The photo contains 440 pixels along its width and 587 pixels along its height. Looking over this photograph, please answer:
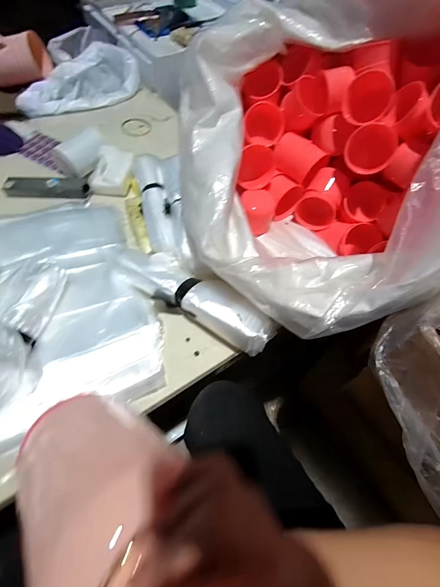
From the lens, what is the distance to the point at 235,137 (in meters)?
0.51

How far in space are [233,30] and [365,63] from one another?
0.866 feet

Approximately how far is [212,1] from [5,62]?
0.78 metres

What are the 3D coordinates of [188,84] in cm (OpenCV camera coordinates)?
(-5.7, -38.1, 54.1)

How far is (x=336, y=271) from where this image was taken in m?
0.47

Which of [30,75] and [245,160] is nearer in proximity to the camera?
[245,160]

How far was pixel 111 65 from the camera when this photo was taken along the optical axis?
1.05m

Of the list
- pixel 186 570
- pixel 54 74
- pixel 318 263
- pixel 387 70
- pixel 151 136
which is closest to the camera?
pixel 186 570

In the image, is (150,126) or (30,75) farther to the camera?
(30,75)

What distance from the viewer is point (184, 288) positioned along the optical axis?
523mm

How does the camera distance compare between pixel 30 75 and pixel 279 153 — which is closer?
pixel 279 153

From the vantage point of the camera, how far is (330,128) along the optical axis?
60.7cm

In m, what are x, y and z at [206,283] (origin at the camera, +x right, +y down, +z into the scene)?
(-0.024, -0.017, 0.529)

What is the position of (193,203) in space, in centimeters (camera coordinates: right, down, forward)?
(-4.6, -15.4, 51.2)

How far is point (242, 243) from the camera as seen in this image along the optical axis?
516 millimetres

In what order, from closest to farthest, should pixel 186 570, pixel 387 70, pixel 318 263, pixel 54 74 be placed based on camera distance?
pixel 186 570, pixel 318 263, pixel 387 70, pixel 54 74

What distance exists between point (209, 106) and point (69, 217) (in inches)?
14.81

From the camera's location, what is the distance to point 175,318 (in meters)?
0.56

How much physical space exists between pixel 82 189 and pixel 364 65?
65.7cm

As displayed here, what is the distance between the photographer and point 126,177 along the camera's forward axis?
2.343 feet

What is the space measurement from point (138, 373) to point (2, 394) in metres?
0.20

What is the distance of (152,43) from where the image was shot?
36.89 inches

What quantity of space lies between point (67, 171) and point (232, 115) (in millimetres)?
478
